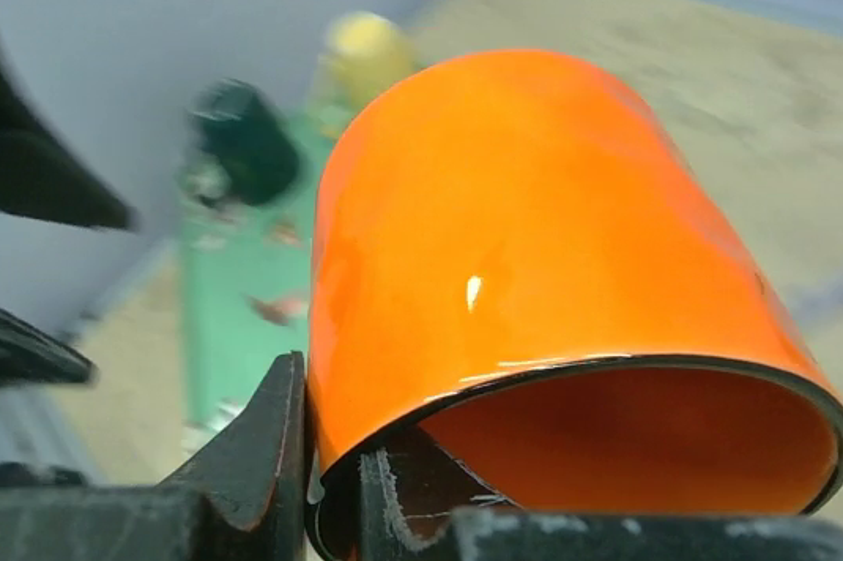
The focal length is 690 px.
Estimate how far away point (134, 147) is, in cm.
71.5
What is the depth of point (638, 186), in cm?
11.4
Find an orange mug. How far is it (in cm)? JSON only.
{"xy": [550, 320], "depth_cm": 9.7}
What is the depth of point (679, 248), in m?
0.11
